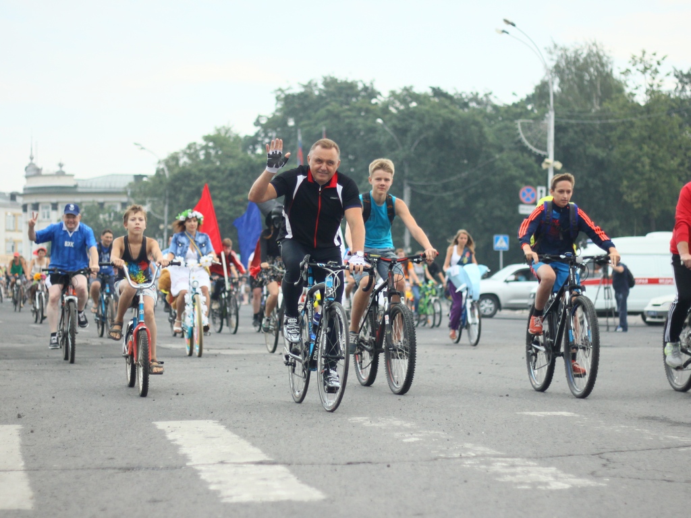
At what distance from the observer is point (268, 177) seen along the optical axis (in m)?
6.92

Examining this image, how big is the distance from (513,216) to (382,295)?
139 ft

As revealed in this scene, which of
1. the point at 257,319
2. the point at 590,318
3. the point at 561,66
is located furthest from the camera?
the point at 561,66

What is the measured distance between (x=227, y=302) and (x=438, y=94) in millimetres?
40301

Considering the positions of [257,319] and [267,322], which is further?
[257,319]

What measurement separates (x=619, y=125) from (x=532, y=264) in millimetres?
43946

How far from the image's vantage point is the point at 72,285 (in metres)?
11.7

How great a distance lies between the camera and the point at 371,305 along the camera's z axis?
27.7 ft

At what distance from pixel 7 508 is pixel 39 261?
71.2 ft

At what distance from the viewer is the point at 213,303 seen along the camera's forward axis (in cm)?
1920

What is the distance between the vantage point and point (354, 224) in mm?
7363

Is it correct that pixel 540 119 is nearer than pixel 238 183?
Yes

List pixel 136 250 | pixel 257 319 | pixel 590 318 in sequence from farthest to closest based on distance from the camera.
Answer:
1. pixel 257 319
2. pixel 136 250
3. pixel 590 318

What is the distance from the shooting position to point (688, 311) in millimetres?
8281

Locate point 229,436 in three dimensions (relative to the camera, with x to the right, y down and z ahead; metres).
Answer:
(-0.69, 1.06, 6.10)

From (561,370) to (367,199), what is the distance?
306cm

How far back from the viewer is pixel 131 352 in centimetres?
866

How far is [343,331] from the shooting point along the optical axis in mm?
6977

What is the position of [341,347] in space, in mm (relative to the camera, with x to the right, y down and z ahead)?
(-26, 612, 7035)

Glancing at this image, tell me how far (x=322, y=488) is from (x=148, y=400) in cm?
366

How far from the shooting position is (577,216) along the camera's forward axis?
8.58 m

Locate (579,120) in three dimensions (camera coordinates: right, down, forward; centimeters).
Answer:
(1162, -689, 5072)

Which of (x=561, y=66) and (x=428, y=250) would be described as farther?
(x=561, y=66)
